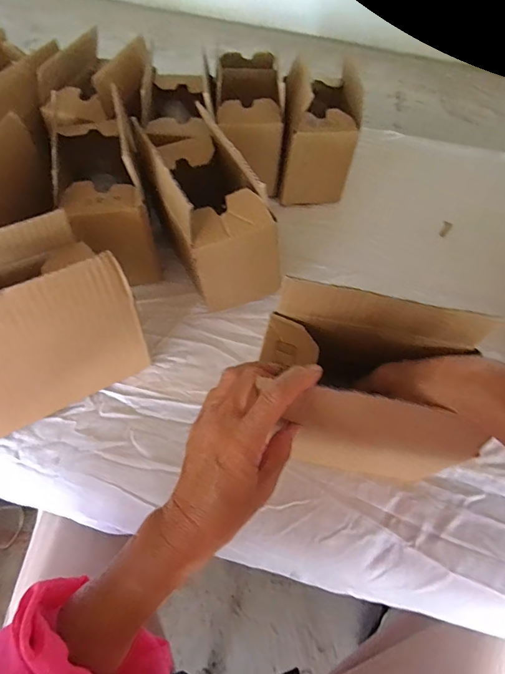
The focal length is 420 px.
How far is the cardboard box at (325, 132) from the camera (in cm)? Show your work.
Endpoints: (300, 59), (290, 206)
True span ≈ 22.0 cm
Span in pixels = √((300 - 290)² + (206 - 59)²) = 147 px
Depth = focal length · true span / span in pixels = 420 · 22.0 / 147 = 62.9 cm
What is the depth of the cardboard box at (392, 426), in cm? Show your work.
Endpoints: (270, 315), (472, 356)
True span ≈ 17.8 cm
Span in pixels = √((472 - 270)² + (356 - 315)²) = 206 px
Depth = focal length · true span / span in pixels = 420 · 17.8 / 206 = 36.3 cm
